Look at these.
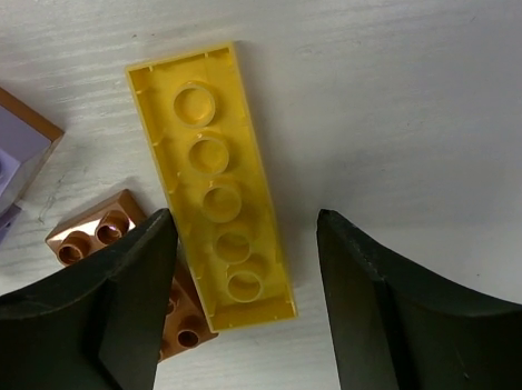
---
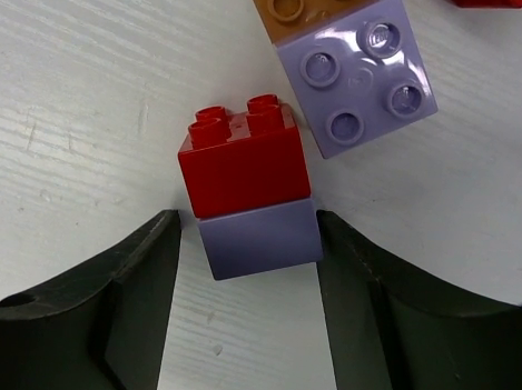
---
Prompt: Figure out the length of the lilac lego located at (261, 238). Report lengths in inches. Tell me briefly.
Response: The overall length of the lilac lego located at (261, 238) works out to 1.2 inches.

